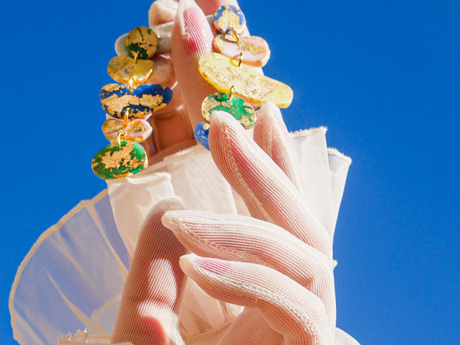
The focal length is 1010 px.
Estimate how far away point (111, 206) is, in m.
0.41
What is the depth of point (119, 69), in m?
0.43
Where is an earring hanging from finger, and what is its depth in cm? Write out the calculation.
Pixel: (130, 106)
Endpoints: (116, 179), (145, 28)
Span in the image = sqrt((145 - 116)^2 + (179 - 28)^2) = 154 px
Actual span: about 6.5 cm
Depth = focal length * actual span / span in the image = 1010 * 6.5 / 154 = 42.6 cm
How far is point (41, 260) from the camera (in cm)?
42.4
